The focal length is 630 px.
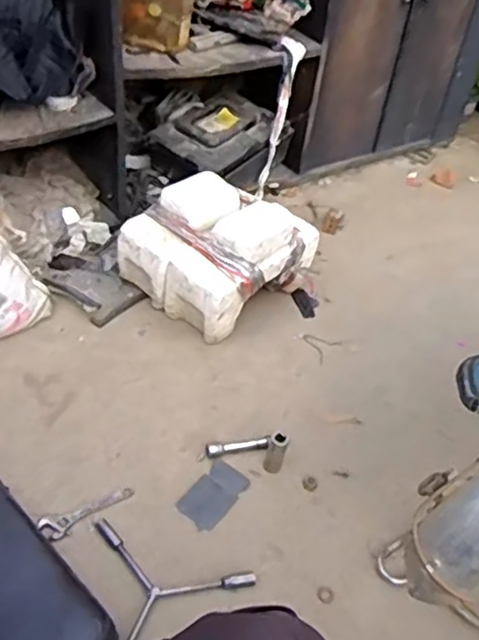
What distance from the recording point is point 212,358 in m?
1.14

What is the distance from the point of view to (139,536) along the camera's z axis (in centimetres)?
87.3

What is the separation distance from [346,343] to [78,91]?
0.68m

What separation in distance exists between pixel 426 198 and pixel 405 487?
0.92 m

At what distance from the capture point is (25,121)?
1.18m

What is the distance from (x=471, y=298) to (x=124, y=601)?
93.6cm

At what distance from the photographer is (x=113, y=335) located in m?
1.15

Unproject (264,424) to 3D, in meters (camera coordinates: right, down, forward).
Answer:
(0.042, 0.175, 1.044)

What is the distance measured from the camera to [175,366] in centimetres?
111.2

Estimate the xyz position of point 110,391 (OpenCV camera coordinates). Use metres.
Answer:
(-0.216, 0.121, 1.056)

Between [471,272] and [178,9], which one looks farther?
[471,272]

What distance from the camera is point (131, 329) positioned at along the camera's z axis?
1.17 meters

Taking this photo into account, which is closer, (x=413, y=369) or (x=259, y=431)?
(x=259, y=431)

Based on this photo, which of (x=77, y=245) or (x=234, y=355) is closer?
(x=234, y=355)

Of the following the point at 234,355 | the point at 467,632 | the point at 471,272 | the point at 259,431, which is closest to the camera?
the point at 467,632

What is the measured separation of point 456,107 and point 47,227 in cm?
115.8

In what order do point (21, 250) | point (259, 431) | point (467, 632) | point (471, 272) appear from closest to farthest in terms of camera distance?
point (467, 632)
point (259, 431)
point (21, 250)
point (471, 272)

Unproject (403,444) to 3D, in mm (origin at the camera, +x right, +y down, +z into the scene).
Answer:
(277, 209, 1044)

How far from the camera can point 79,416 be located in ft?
3.34

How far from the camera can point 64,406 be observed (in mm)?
1030

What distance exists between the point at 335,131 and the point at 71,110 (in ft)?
2.18

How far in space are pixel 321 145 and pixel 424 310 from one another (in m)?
0.54

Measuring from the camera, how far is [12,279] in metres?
1.09
